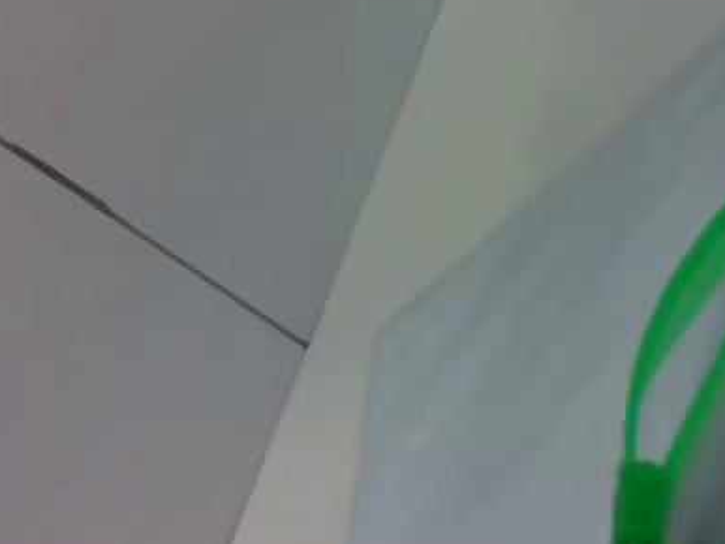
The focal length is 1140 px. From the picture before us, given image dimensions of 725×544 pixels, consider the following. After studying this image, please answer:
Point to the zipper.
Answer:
(724, 256)

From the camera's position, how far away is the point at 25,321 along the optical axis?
0.50 metres

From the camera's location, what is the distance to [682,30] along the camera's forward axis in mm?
419

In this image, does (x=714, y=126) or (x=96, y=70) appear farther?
(x=96, y=70)

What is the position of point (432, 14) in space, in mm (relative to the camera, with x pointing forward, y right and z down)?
(734, 46, -168)

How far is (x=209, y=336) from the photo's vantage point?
55.3cm

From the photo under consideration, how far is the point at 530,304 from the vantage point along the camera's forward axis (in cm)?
40.8

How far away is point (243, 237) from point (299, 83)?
109 millimetres

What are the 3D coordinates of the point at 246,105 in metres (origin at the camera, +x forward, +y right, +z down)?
(0.611, -0.062, -0.089)

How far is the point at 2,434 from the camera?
482 mm

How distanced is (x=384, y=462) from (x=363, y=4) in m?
0.35

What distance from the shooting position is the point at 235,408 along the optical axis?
0.55m

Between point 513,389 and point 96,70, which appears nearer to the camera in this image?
point 513,389

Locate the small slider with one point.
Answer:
[639, 501]

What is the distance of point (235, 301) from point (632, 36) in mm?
233

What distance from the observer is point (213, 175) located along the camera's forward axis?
22.99 inches

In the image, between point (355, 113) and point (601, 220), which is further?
point (355, 113)

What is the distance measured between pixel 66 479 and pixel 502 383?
0.670ft

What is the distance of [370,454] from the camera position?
1.486 feet
